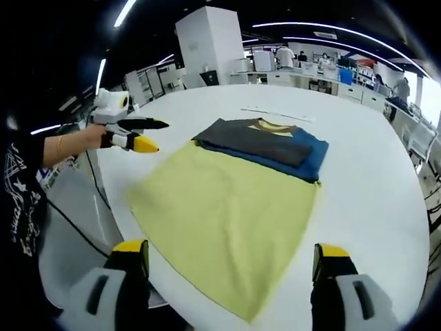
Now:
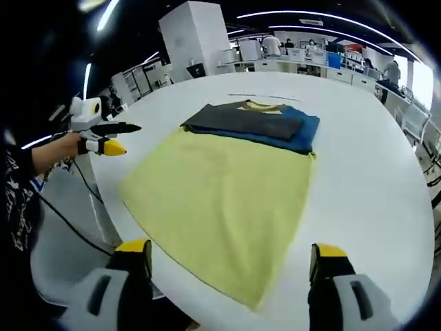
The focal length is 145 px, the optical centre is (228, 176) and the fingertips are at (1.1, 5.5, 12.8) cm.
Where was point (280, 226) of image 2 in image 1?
[280, 251]
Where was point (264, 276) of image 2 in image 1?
[261, 293]
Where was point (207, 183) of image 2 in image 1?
[213, 204]
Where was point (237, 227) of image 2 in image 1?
[240, 248]
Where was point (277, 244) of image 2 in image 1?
[276, 267]
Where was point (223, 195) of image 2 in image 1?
[229, 217]
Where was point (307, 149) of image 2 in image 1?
[314, 178]
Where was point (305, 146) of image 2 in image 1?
[312, 174]
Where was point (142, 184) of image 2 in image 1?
[149, 195]
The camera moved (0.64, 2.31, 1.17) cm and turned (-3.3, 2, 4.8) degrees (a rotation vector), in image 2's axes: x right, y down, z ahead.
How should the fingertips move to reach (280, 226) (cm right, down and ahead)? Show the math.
Match in image 1: (280, 251)
Lens distortion: too large to triangulate
Estimated depth ~ 15.6 cm
Right of the camera ~ 6.1 cm
Down from the camera ~ 5.8 cm
Offset = (right, down, depth) - fingertips = (6.1, 5.8, 15.6) - (1.1, 5.5, 12.8) = (5.0, 0.3, 2.8) cm
Between the fingers? no
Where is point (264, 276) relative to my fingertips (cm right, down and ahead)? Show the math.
Match in image 1: (261, 293)
Lens distortion: too large to triangulate
Estimated depth ~ 12.0 cm
Right of the camera ~ 3.7 cm
Down from the camera ~ 10.2 cm
Offset = (right, down, depth) - fingertips = (3.7, 10.2, 12.0) - (1.1, 5.5, 12.8) = (2.6, 4.7, -0.8) cm
Between the fingers? no
